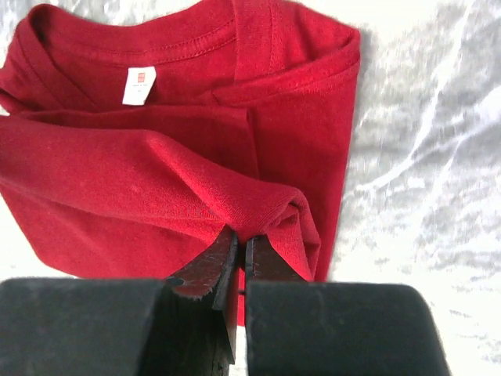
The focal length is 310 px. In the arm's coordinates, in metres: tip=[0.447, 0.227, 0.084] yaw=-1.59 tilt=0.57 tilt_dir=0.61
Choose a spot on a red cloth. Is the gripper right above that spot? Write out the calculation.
Red cloth: at (115, 189)
Where the gripper would land: (280, 181)
Error right in the picture ~ -0.068 m
Error up in the picture ~ 0.013 m (measured in the arm's xy plane; from this camera angle, the point appears below the landing spot)
Picture right, in the arm's axes = (cos(yaw), sin(yaw)) = (cos(-1.59), sin(-1.59)) = (-0.019, -1.000)
Picture up, in the arm's axes = (-sin(yaw), cos(yaw)) = (1.000, -0.019)
Move = error right * picture right + error up * picture up = -0.068 * (-0.019, -1.000) + 0.013 * (1.000, -0.019) = (0.014, 0.068) m
Goal = tip + move = (0.447, 0.227) + (0.014, 0.068) = (0.461, 0.295) m
Length of the move = sqrt(0.014**2 + 0.068**2) = 0.069 m
Lined up (within 0.02 m)? 0.069 >= 0.02, so no
